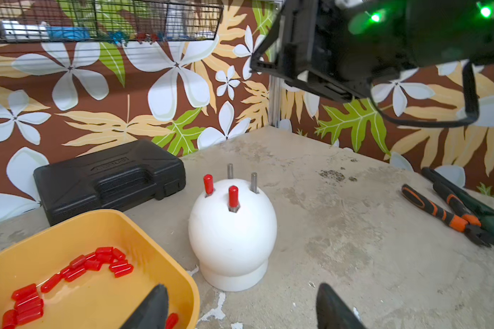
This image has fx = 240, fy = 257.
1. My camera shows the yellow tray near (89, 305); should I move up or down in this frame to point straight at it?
Down.
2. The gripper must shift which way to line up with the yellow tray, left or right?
Left.
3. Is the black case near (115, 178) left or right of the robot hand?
Left.
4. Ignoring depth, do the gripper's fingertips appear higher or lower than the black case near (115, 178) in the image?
Lower.
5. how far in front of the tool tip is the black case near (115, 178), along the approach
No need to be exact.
13 inches.
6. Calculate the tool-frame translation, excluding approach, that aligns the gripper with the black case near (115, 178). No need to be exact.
Left: 9 inches and down: 5 inches.
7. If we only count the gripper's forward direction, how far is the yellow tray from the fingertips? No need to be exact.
5 inches.
